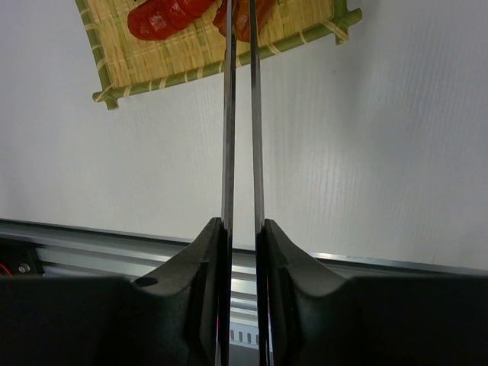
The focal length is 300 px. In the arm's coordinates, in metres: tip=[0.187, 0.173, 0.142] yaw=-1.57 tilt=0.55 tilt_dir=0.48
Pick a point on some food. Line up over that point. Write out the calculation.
Food: pixel (156, 19)
Spot straight below the gripper: (285, 154)
Gap right in the picture ≈ -0.093 m
Gap up in the picture ≈ 0.107 m
Picture right, in the arm's axes = (cos(yaw), sin(yaw)) = (cos(-1.57), sin(-1.57)) = (0.001, -1.000)
Picture up, in the arm's axes = (-sin(yaw), cos(yaw)) = (1.000, 0.001)
Move = gap right × picture right + gap up × picture up = -0.093 × (0.001, -1.000) + 0.107 × (1.000, 0.001) = (0.107, 0.093) m
Target = tip + move = (0.187, 0.173) + (0.107, 0.093) = (0.294, 0.266) m
Distance to move = √(0.107² + 0.093²) = 0.142 m
Already lined up (within 0.02 m)? 0.142 ≥ 0.02, so no
